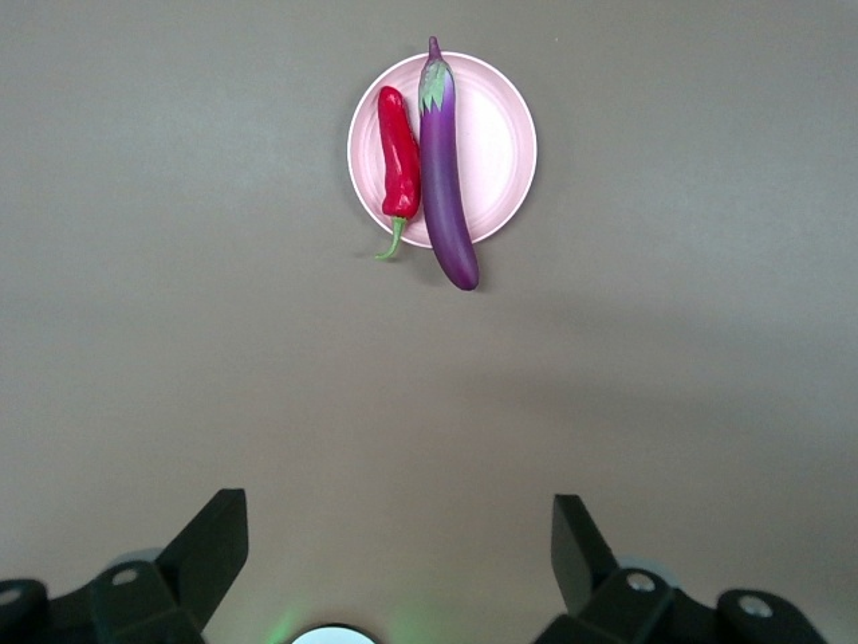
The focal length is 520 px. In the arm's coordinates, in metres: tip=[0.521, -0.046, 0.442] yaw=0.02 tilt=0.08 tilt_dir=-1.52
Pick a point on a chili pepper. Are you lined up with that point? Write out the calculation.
Chili pepper: at (400, 204)
Spot straight below the gripper: (423, 317)
Gap right in the picture ≈ -0.021 m
Gap up in the picture ≈ 0.125 m
Picture right, in the arm's axes = (cos(yaw), sin(yaw)) = (cos(0.02), sin(0.02)) = (1.000, 0.020)
Picture up, in the arm's axes = (-sin(yaw), cos(yaw)) = (-0.020, 1.000)
Move = gap right × picture right + gap up × picture up = -0.021 × (1.000, 0.020) + 0.125 × (-0.020, 1.000) = (-0.024, 0.125) m
New position = tip + move = (0.521, -0.046) + (-0.024, 0.125) = (0.497, 0.079) m
Length of the move = √((-0.024)² + 0.125²) = 0.127 m
Lined up (within 0.02 m)? 0.127 ≥ 0.02, so no
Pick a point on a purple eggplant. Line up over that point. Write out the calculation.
Purple eggplant: at (439, 161)
Spot straight below the gripper: (423, 317)
Gap right in the picture ≈ 0.019 m
Gap up in the picture ≈ 0.165 m
Picture right, in the arm's axes = (cos(yaw), sin(yaw)) = (cos(0.02), sin(0.02)) = (1.000, 0.020)
Picture up, in the arm's axes = (-sin(yaw), cos(yaw)) = (-0.020, 1.000)
Move = gap right × picture right + gap up × picture up = 0.019 × (1.000, 0.020) + 0.165 × (-0.020, 1.000) = (0.016, 0.165) m
New position = tip + move = (0.521, -0.046) + (0.016, 0.165) = (0.537, 0.119) m
Length of the move = √(0.016² + 0.165²) = 0.166 m
Lined up before the move (within 0.02 m)? 0.166 ≥ 0.02, so no
